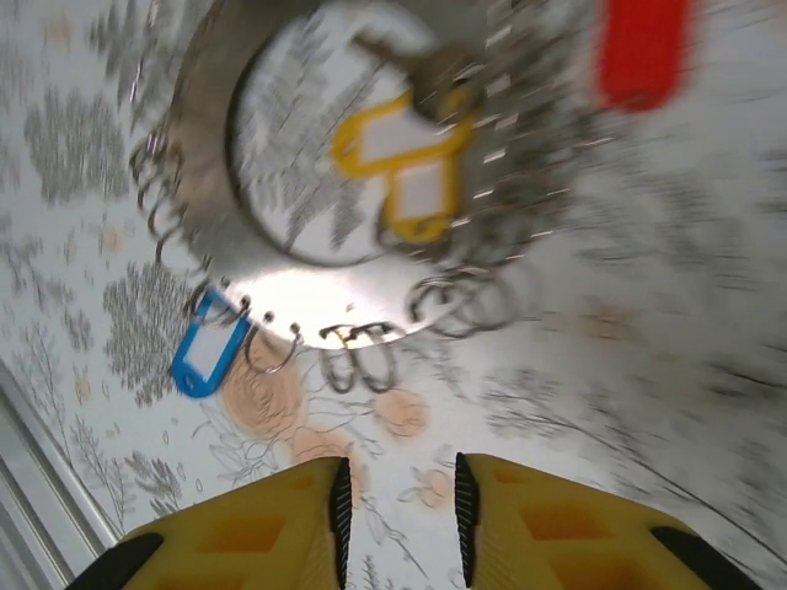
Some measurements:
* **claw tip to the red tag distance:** 12.5 centimeters
